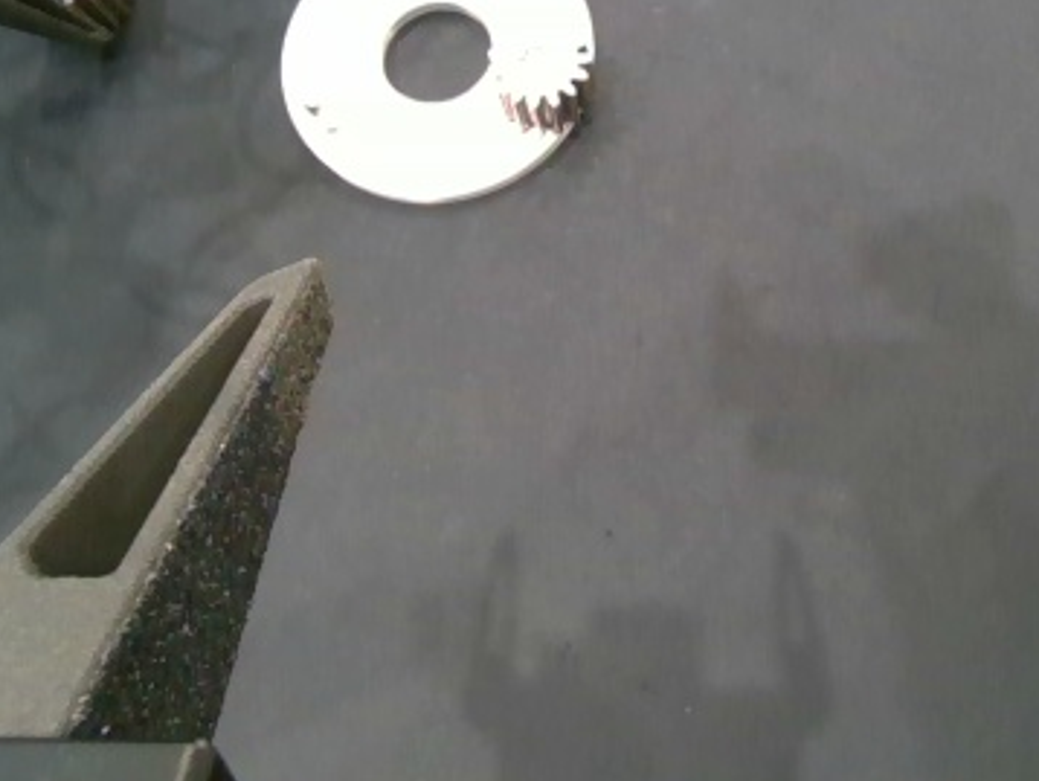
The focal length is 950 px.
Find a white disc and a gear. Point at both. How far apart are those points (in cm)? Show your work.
White disc: at (422, 152), depth ~ 40.3 cm
Gear: at (544, 74), depth ~ 39.1 cm
Gap in the image plane ~ 6.1 cm
Depth gap = 40.3 - 39.1 = 1.2 cm
Distance = sqrt(gap in the image plane**2 + depth gap**2) = sqrt(6.1**2 + 1.2**2) = 6.2 cm
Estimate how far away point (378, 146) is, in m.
0.404
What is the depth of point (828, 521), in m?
0.361
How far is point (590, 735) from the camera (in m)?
0.346
